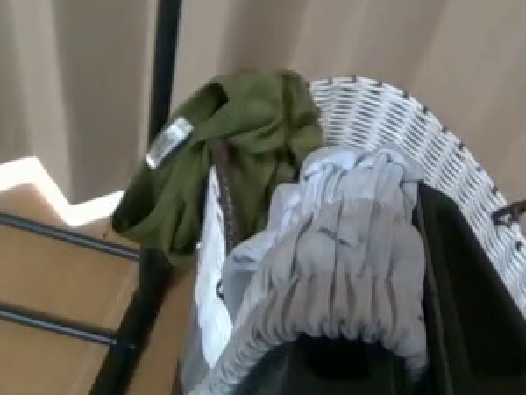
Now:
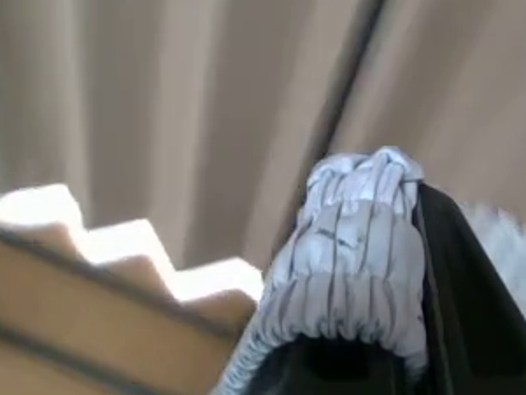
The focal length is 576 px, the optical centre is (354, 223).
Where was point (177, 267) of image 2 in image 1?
[67, 196]
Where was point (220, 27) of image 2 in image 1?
out of view
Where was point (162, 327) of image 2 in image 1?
[56, 258]
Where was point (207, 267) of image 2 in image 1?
[100, 192]
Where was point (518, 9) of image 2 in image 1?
out of view
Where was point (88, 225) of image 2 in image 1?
out of view
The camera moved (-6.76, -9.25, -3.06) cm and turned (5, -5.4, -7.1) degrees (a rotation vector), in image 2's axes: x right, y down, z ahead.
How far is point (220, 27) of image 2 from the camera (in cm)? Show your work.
Same point in image 1: out of view, so can't triangulate
Estimated depth ≈ 77.0 cm
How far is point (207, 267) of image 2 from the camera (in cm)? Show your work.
Same point in image 1: (100, 192)
Lens distortion: small
Corrected for the turn = (100, 192) rotated by (-5, 5.4, 7.1) degrees = (165, 216)
Parallax in y = 216 − 267 = -51 px
Pixels from centre = 216 − 223 = -7 px
Depth = (focal length × move down − pixels from centre × move ahead) / parallax = (576 × (-9.25) − (-7) × (-3.06)) / (-51) = (-5328 − 21.42) / (-51) = -5349.42 / (-51) = 104.9 cm
